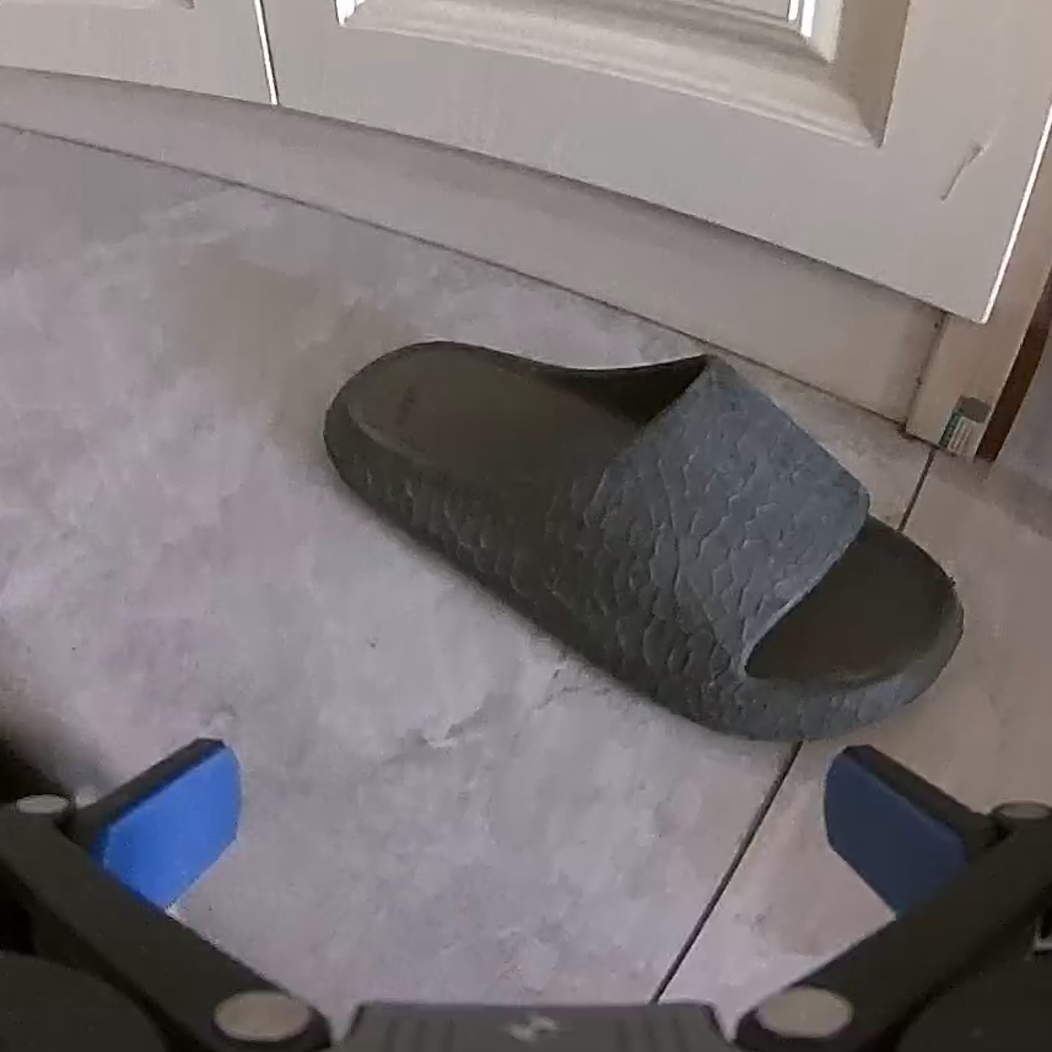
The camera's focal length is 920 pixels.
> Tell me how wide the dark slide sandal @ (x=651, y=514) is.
11.5 centimeters
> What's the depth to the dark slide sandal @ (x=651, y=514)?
31.1 centimeters
